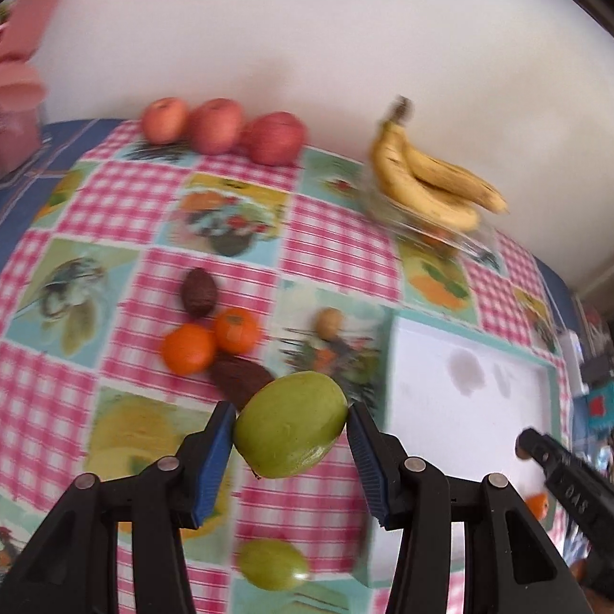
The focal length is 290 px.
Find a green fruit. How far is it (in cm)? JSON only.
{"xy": [286, 428], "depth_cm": 10.0}
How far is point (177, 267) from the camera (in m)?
0.237
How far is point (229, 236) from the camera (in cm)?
25.9
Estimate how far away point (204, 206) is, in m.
0.266
